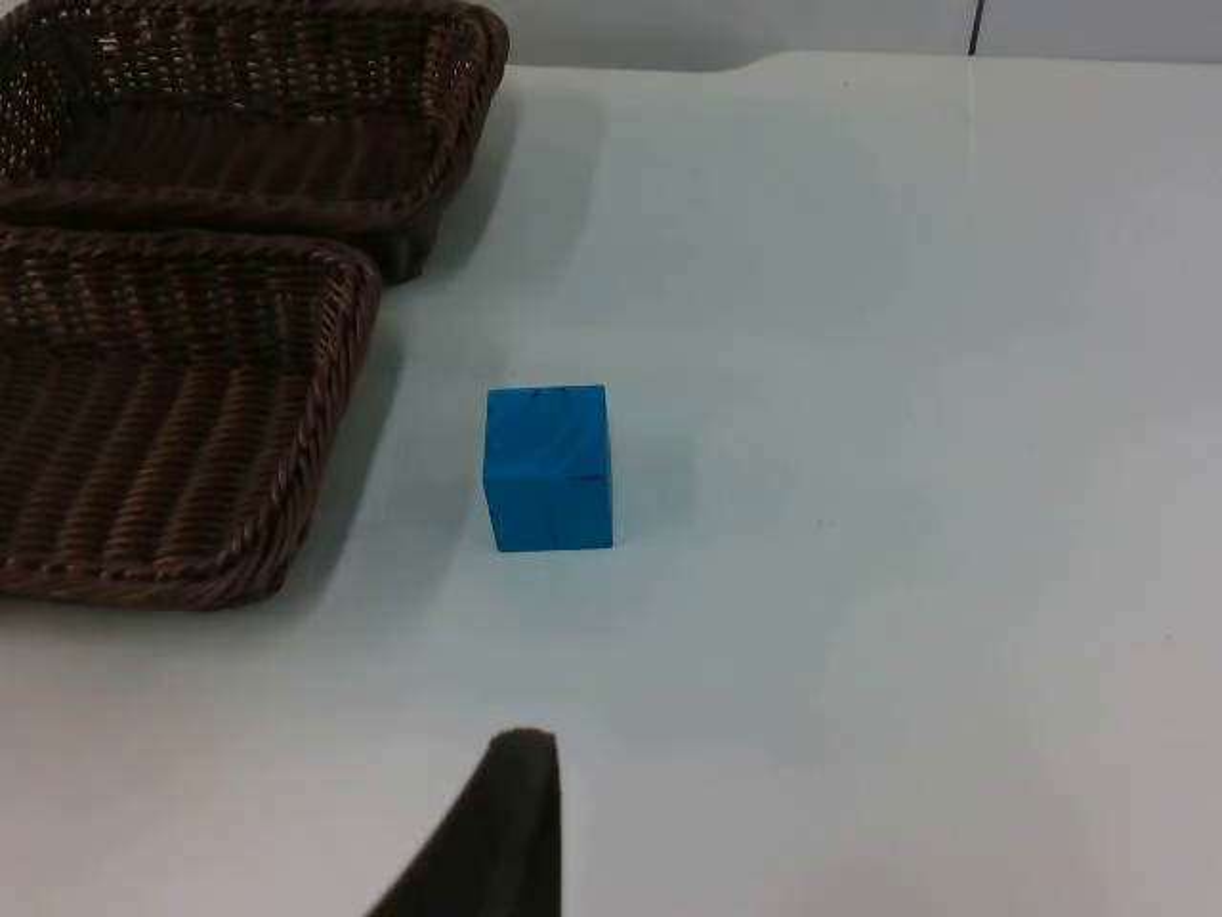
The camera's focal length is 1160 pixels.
the blue cube at column 545, row 434 aperture needed:
1.9 inches
distance from camera to the blue cube at column 545, row 434:
18.2 inches
